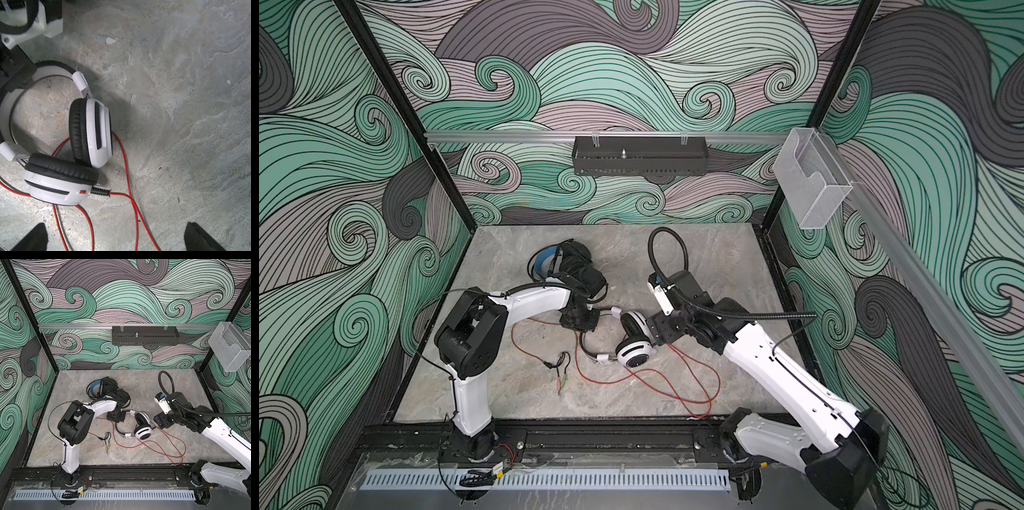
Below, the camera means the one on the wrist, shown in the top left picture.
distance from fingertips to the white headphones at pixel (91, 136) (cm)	13.2
